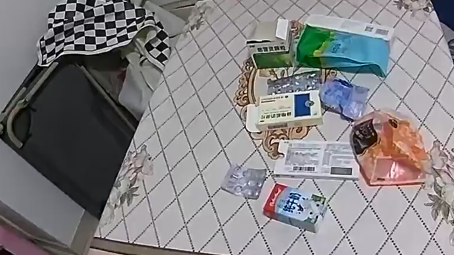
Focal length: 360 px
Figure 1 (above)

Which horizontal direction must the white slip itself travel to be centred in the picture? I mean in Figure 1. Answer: left
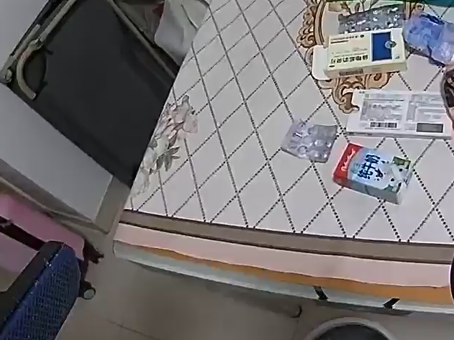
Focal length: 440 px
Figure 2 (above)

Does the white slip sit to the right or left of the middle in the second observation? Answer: right
